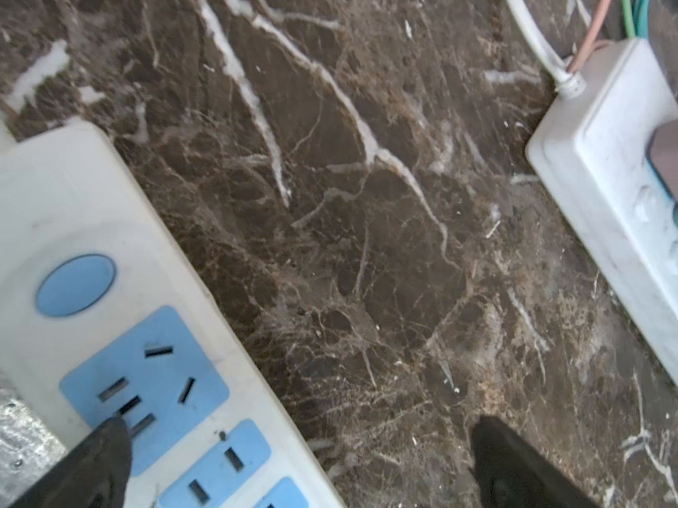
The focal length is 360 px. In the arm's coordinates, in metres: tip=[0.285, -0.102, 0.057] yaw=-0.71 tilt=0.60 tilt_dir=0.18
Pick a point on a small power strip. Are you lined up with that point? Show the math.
Small power strip: pixel (36, 239)
Where the gripper would land if lowered vertically: (272, 399)
Offset right in the picture ≈ -0.064 m
Offset up in the picture ≈ 0.049 m
Picture right, in the arm's axes = (cos(yaw), sin(yaw)) = (cos(-0.71), sin(-0.71)) = (0.758, -0.652)
Picture up, in the arm's axes = (-sin(yaw), cos(yaw)) = (0.652, 0.758)
Move = offset right × picture right + offset up × picture up = -0.064 × (0.758, -0.652) + 0.049 × (0.652, 0.758) = (-0.017, 0.079) m
Target = tip + move = (0.285, -0.102) + (-0.017, 0.079) = (0.268, -0.023) m
Distance to move = √((-0.017)² + 0.079²) = 0.081 m
Lined up (within 0.02 m)? 0.081 ≥ 0.02, so no
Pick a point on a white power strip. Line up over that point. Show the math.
White power strip: pixel (592, 135)
Where the gripper would land if lowered vertically: (272, 399)
Offset right in the picture ≈ 0.157 m
Offset up in the picture ≈ 0.094 m
Picture right, in the arm's axes = (cos(yaw), sin(yaw)) = (cos(-0.71), sin(-0.71)) = (0.758, -0.652)
Picture up, in the arm's axes = (-sin(yaw), cos(yaw)) = (0.652, 0.758)
Move = offset right × picture right + offset up × picture up = 0.157 × (0.758, -0.652) + 0.094 × (0.652, 0.758) = (0.180, -0.031) m
Target = tip + move = (0.285, -0.102) + (0.180, -0.031) = (0.465, -0.133) m
Distance to move = √(0.180² + (-0.031)²) = 0.183 m
Already lined up (within 0.02 m)? 0.183 ≥ 0.02, so no
